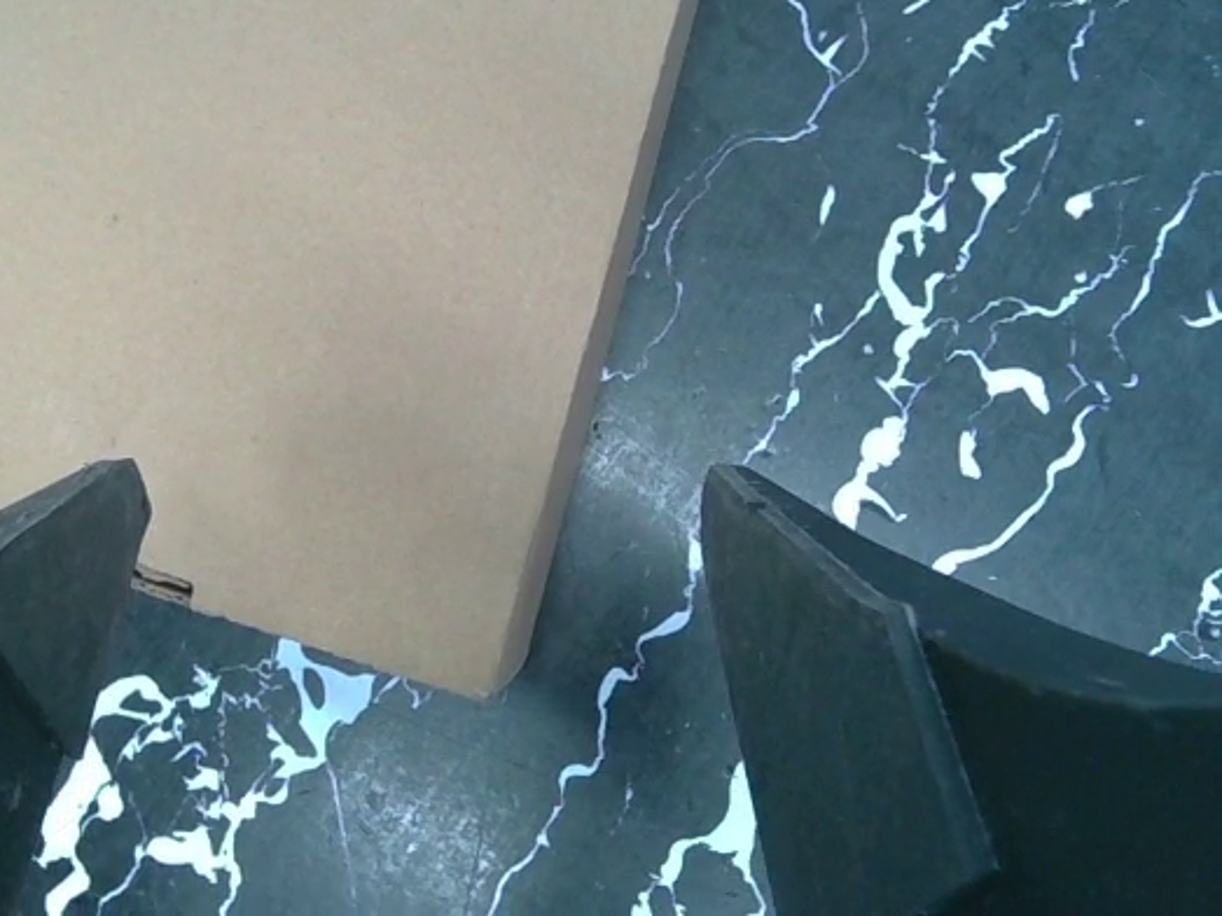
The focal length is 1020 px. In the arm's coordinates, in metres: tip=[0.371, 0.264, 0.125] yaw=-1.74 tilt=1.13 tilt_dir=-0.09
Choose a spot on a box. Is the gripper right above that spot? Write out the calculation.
Box: at (223, 192)
Where the gripper would land: (459, 515)
Offset right in the picture ≈ -0.049 m
Offset up in the picture ≈ 0.067 m
Picture right, in the arm's axes = (cos(yaw), sin(yaw)) = (cos(-1.74), sin(-1.74)) = (-0.168, -0.986)
Picture up, in the arm's axes = (-sin(yaw), cos(yaw)) = (0.986, -0.168)
Move = offset right × picture right + offset up × picture up = -0.049 × (-0.168, -0.986) + 0.067 × (0.986, -0.168) = (0.074, 0.037) m
Goal = tip + move = (0.371, 0.264) + (0.074, 0.037) = (0.445, 0.301) m
Length of the move = √(0.074² + 0.037²) = 0.083 m
Lined up (within 0.02 m)? 0.083 ≥ 0.02, so no
